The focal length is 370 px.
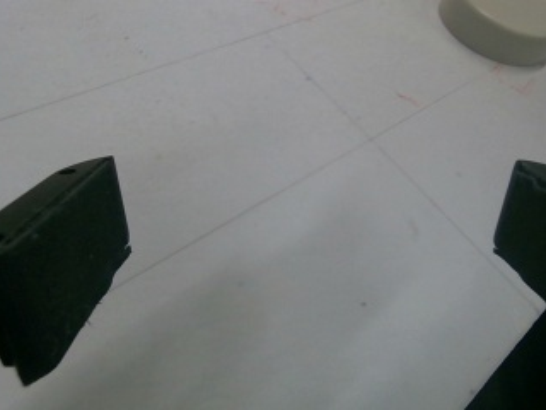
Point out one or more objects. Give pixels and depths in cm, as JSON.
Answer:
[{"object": "lid", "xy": [507, 28], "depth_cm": 22.0}]

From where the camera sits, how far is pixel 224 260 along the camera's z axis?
0.141 meters

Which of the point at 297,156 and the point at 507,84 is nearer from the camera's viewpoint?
the point at 297,156

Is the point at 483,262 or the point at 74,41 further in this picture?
the point at 74,41

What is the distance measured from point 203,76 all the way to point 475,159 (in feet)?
0.481

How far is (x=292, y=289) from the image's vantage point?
14.0 centimetres

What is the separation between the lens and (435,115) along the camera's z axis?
0.200 metres

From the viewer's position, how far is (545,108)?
0.219m

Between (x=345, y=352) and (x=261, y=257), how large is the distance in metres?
0.046

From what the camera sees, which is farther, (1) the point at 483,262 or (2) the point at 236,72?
(2) the point at 236,72

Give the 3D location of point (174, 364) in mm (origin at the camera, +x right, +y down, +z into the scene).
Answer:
(-32, 52, 121)

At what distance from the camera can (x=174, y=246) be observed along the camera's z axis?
0.462ft

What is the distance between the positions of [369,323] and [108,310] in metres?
0.093

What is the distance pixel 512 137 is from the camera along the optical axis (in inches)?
7.93

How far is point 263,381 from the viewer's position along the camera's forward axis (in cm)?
12.2

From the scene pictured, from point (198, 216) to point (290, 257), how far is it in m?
0.040

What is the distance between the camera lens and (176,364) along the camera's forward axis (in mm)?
121

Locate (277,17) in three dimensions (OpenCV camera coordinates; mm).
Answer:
(3, -113, 222)
